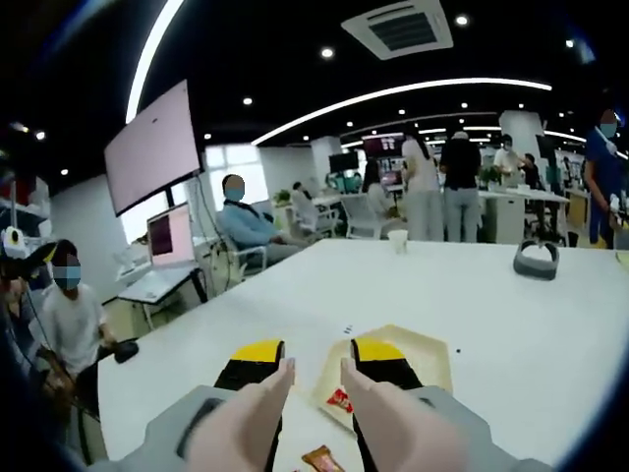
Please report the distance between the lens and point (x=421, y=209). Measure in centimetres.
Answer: 161.1cm.
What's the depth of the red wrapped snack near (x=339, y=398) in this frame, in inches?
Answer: 9.2in.
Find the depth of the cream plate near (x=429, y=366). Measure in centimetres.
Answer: 25.4cm.
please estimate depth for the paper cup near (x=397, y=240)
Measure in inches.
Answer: 28.5in.
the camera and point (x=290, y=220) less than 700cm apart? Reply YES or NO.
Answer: YES.
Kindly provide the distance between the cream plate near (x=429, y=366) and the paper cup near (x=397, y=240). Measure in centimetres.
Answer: 52.5cm.
